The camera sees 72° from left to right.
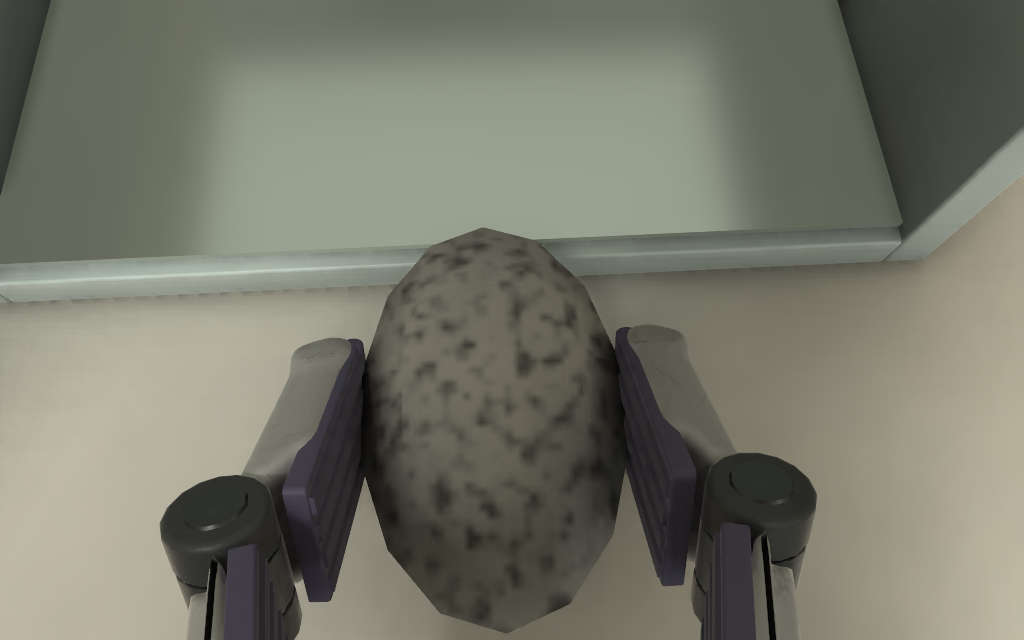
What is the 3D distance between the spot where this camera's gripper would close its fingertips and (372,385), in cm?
2.4

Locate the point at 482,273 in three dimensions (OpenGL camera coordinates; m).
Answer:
(-0.006, 0.009, -0.138)

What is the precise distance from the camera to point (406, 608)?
169 mm

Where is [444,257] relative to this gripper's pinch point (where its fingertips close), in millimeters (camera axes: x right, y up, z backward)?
(-10, 32, -10)

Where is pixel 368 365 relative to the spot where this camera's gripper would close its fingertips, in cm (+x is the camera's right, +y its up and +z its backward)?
(-2.4, 1.0, -0.4)

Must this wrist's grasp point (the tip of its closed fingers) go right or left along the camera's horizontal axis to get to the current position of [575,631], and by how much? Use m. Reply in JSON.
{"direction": "right", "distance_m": 0.019}

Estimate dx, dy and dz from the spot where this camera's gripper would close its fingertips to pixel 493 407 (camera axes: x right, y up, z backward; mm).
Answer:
(0, 3, 7)

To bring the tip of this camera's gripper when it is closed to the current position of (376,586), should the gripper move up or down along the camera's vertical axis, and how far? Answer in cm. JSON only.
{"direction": "down", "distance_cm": 4.5}

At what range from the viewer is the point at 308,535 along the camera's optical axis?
10.6 centimetres

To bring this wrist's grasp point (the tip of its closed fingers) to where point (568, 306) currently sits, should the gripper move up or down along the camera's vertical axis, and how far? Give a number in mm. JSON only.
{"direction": "up", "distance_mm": 22}

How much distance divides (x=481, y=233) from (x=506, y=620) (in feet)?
0.25

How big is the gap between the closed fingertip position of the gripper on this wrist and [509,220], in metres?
0.07

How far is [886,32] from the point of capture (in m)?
0.20

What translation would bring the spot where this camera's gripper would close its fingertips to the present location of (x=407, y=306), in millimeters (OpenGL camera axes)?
(-17, 22, -4)

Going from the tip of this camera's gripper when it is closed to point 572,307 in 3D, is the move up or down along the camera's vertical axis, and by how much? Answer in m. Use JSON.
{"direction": "up", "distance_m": 0.022}

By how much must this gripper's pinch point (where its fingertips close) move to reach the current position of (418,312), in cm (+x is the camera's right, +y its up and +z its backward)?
(-1.4, 2.1, 0.0)

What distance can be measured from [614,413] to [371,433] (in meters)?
0.05

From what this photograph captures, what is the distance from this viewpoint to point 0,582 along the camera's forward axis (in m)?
0.17

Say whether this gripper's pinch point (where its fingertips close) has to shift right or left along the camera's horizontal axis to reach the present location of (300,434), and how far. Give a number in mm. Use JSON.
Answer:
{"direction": "left", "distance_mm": 30}

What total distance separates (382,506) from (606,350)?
52 mm
